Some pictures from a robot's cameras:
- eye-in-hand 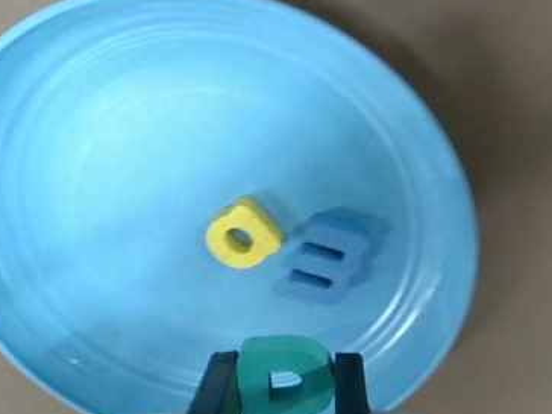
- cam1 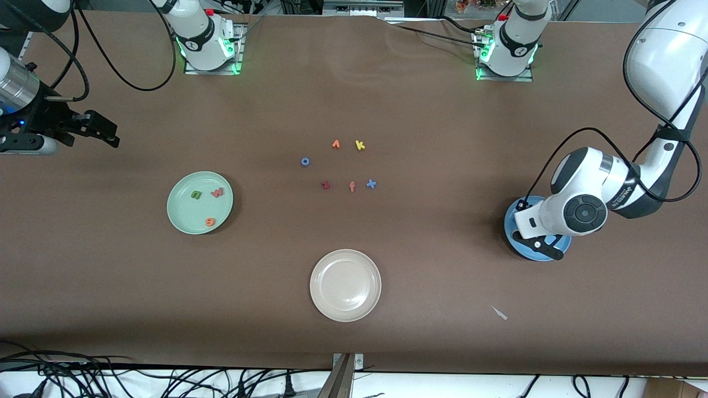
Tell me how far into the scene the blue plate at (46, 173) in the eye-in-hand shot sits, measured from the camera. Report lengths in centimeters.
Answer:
22.9 centimeters.
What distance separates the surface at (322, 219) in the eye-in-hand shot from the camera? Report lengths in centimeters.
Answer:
22.1 centimeters.
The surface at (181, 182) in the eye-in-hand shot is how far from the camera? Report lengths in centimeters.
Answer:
22.4 centimeters.
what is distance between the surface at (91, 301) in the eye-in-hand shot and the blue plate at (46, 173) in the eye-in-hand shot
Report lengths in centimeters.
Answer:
5.8 centimeters.
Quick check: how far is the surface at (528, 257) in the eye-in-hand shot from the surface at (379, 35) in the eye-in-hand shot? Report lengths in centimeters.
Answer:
10.5 centimeters.
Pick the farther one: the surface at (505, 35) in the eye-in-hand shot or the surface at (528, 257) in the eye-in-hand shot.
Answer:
The surface at (528, 257) in the eye-in-hand shot.
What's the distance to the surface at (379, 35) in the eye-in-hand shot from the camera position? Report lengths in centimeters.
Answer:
19.2 centimeters.
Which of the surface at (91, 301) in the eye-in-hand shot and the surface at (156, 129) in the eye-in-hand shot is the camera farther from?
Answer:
The surface at (91, 301) in the eye-in-hand shot.
